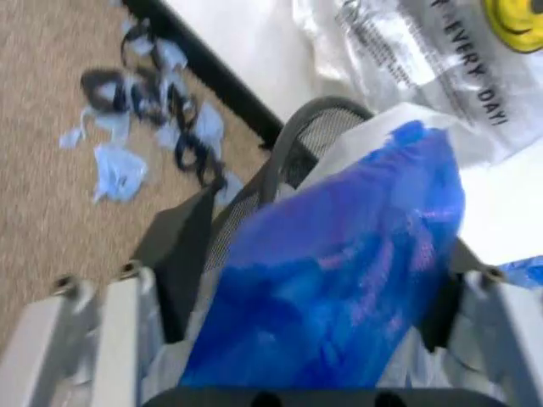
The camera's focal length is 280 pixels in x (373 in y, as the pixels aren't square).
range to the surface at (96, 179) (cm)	34
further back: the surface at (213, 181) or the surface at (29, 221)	surface at (213, 181)
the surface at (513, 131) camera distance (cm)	34
